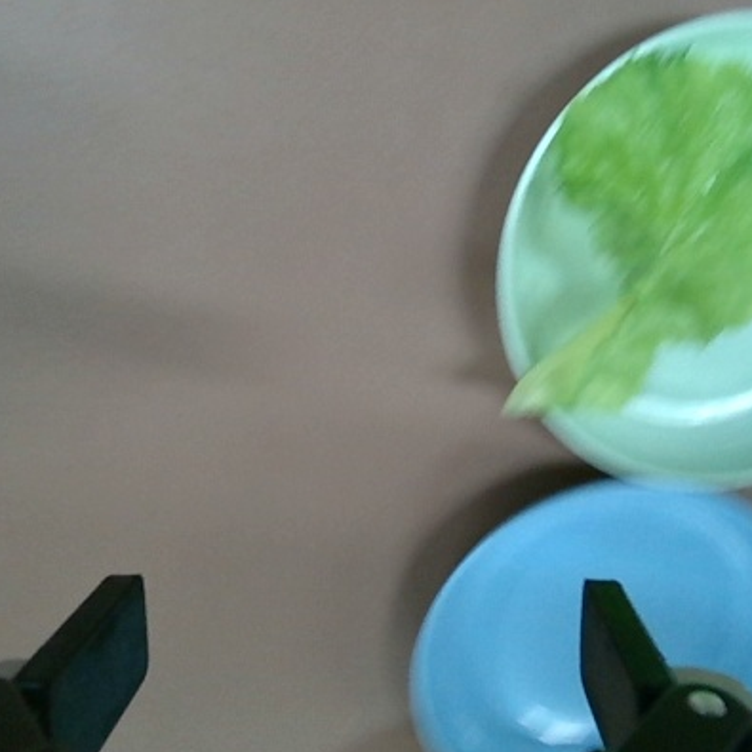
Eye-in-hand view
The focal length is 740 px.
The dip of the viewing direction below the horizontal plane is 72 degrees.
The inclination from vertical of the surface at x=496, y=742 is 74 degrees.
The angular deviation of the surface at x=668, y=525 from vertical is 82 degrees.
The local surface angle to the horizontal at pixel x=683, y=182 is 5 degrees.
